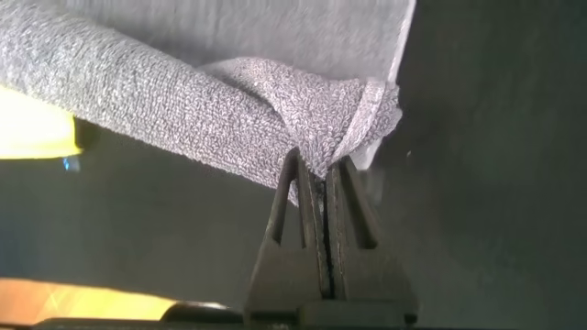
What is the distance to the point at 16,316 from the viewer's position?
0.439 metres

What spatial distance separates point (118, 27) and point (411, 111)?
0.251 metres

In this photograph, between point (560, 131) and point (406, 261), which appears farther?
point (406, 261)

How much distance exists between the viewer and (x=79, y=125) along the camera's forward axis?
0.296 m

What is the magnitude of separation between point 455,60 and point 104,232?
0.391 meters

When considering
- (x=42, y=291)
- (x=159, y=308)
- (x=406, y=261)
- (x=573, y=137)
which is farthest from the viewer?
(x=42, y=291)

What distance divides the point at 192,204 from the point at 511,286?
1.011 ft

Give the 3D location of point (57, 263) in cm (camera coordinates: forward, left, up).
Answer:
(38.1, 30.2, -12.3)

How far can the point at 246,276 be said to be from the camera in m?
0.320

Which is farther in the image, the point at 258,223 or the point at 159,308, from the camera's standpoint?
the point at 159,308

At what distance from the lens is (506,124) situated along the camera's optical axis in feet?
0.725

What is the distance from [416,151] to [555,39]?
0.114 meters

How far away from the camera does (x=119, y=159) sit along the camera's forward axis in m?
0.305

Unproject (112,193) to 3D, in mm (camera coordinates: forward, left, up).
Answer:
(322, 195, -28)

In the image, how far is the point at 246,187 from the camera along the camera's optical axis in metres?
0.284

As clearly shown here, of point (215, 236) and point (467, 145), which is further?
point (215, 236)

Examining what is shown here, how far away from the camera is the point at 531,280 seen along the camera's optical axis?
257mm

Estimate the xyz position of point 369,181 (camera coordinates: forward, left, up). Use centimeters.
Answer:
(25.7, -6.7, -1.1)

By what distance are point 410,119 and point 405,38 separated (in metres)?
0.060

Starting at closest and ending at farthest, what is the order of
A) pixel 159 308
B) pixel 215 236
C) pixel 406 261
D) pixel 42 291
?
1. pixel 406 261
2. pixel 215 236
3. pixel 159 308
4. pixel 42 291

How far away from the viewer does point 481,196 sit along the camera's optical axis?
0.242 m

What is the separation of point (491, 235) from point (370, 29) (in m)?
0.197

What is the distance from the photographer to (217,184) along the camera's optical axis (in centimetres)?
29.0
